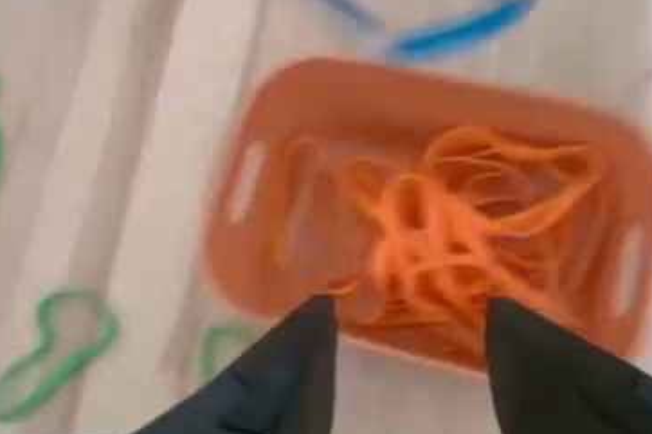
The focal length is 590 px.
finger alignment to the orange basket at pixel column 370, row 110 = Left 0.6 cm, then up 1.4 cm.
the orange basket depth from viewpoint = 24.2 cm.
